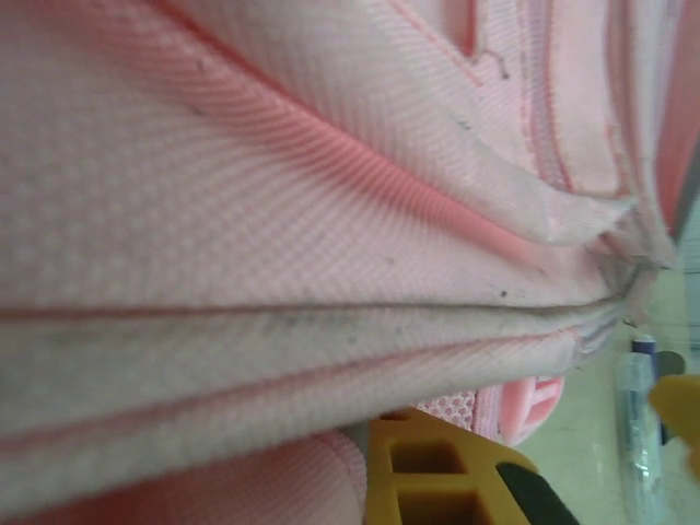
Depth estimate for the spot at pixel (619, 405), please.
Approximately 34.0 cm
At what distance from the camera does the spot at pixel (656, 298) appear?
Approximately 45.3 cm
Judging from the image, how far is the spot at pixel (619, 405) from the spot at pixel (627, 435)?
Approximately 2.4 cm
